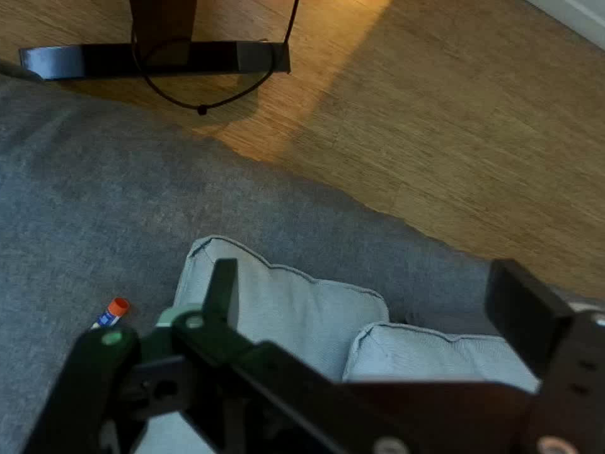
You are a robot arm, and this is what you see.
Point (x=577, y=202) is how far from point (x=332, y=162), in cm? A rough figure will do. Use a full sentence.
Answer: Between point (x=332, y=162) and point (x=577, y=202), the distance is 83 centimeters.
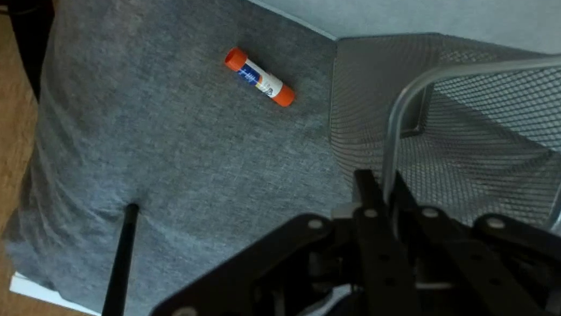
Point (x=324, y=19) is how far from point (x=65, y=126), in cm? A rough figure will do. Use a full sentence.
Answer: Between point (x=65, y=126) and point (x=324, y=19), the distance is 44 centimeters.
